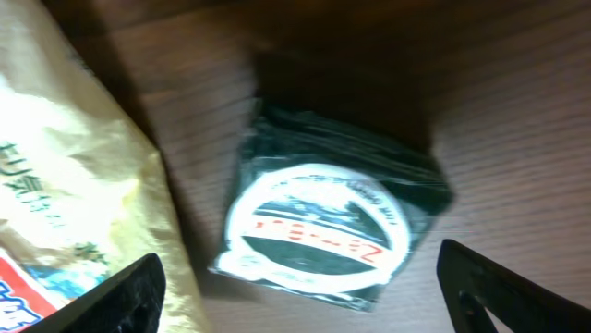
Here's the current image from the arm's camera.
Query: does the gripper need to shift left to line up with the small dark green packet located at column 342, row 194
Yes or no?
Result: No
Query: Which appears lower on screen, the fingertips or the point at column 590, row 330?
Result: The point at column 590, row 330
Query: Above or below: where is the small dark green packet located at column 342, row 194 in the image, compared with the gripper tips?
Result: Above
